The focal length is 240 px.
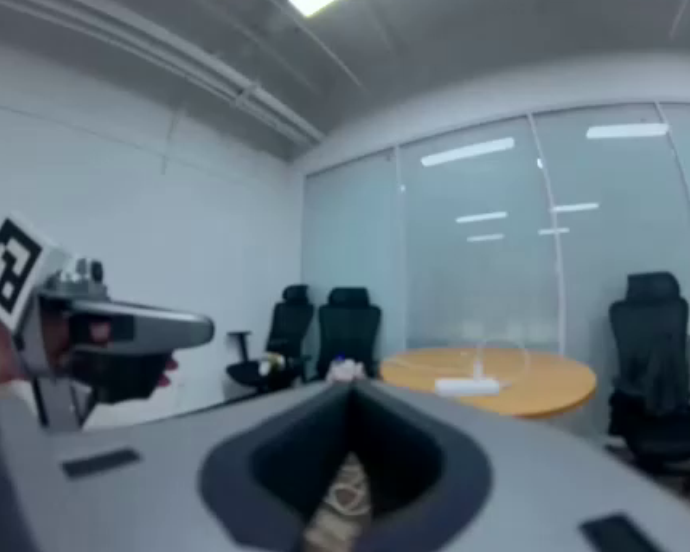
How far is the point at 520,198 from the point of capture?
133.5cm

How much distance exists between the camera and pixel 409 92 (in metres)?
1.836

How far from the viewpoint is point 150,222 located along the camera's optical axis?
4.880 feet

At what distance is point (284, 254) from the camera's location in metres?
2.497

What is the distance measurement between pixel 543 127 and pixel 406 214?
120.9 cm

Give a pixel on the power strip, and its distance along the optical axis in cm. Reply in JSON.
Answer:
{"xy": [469, 384], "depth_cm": 75.1}

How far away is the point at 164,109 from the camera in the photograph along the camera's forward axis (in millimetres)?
1483

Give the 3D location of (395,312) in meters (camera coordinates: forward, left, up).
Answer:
(1.837, -0.391, -0.281)

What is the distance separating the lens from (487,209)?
1.468m

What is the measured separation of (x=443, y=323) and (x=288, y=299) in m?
1.416

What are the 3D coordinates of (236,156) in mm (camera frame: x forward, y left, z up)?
(2073, 1056, 1149)

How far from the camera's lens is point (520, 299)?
132.6cm

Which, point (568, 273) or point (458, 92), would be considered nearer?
point (568, 273)

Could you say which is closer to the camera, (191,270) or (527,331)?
(527,331)

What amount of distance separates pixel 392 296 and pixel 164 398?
194.1cm

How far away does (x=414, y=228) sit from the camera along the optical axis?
177.6 cm

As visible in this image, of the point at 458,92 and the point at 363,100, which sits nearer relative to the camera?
the point at 458,92

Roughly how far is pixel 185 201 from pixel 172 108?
85.2 cm
